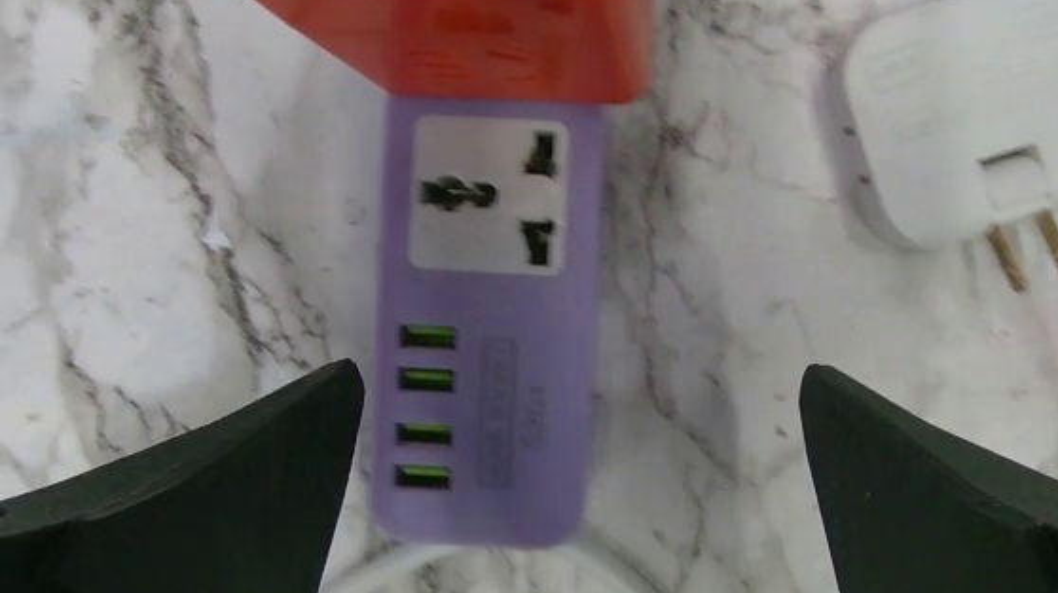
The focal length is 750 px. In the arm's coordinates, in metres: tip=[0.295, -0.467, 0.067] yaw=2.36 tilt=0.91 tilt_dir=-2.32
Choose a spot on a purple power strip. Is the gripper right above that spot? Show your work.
Purple power strip: at (490, 184)
Spot straight below the gripper: (585, 377)
Gap right in the image: about -0.020 m
Gap up in the image: about 0.043 m
Image right, in the arm's axes = (cos(yaw), sin(yaw)) = (cos(2.36), sin(2.36)) = (-0.710, 0.704)
Image up, in the arm's axes = (-sin(yaw), cos(yaw)) = (-0.704, -0.710)
Move = gap right * image right + gap up * image up = -0.020 * (-0.710, 0.704) + 0.043 * (-0.704, -0.710) = (-0.016, -0.045) m
Target = tip + move = (0.295, -0.467) + (-0.016, -0.045) = (0.279, -0.512) m
Length of the move = sqrt((-0.016)^2 + (-0.045)^2) = 0.048 m
Lined up (within 0.02 m)? 0.048 >= 0.02, so no
